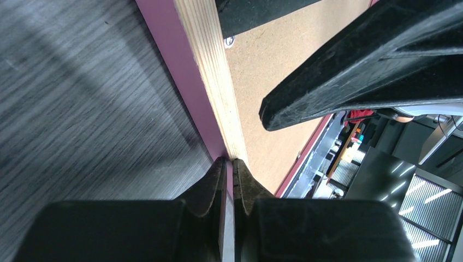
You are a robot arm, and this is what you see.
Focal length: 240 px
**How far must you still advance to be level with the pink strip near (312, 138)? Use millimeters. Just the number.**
191

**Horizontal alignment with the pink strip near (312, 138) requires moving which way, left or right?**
right

